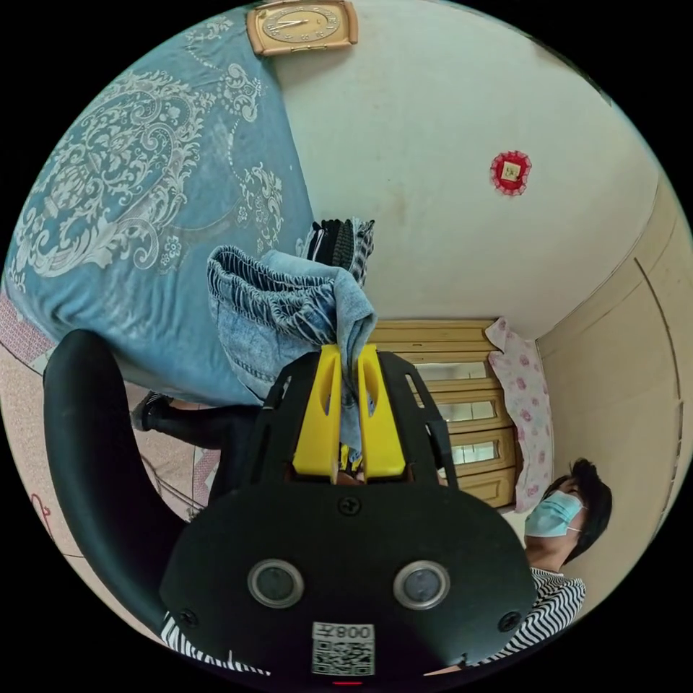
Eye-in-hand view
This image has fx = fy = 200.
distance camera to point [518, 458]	171 cm.
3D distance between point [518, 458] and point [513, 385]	92 cm.
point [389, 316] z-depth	267 cm.
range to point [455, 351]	238 cm.
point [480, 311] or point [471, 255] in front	Point [471, 255].
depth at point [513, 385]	203 cm.
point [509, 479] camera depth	168 cm.
